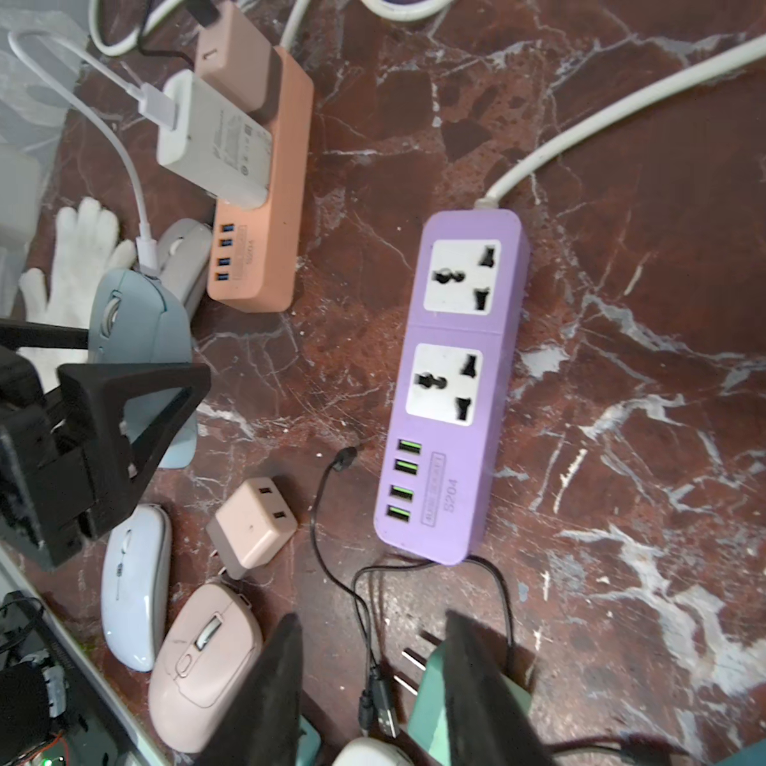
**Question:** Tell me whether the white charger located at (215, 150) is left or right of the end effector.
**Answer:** left

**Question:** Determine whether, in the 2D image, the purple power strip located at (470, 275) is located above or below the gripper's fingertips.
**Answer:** above

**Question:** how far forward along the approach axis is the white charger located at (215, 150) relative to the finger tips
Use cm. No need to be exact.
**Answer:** 20

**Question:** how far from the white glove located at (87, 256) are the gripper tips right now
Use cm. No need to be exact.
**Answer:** 44

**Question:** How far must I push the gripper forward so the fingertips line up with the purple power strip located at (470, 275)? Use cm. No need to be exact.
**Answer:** 15

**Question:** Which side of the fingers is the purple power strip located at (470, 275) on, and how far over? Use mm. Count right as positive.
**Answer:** 47

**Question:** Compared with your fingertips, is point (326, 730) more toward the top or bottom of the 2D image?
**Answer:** bottom

